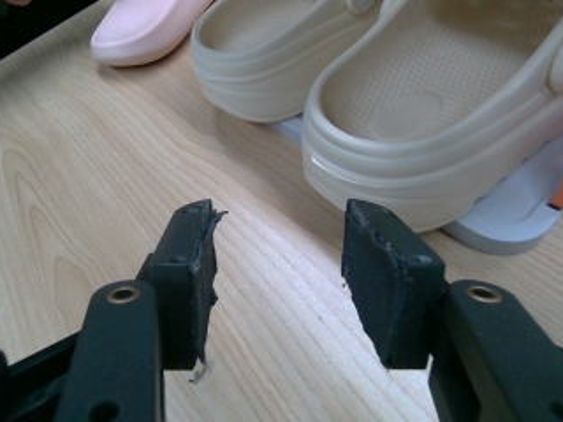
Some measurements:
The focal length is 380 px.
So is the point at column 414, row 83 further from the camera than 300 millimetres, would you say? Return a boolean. False
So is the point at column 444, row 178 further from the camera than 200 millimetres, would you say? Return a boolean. False
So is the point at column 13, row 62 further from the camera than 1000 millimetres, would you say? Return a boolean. False
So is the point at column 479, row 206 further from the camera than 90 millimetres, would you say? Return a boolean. True
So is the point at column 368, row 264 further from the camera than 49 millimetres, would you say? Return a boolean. True
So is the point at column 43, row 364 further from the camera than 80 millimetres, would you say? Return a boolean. False
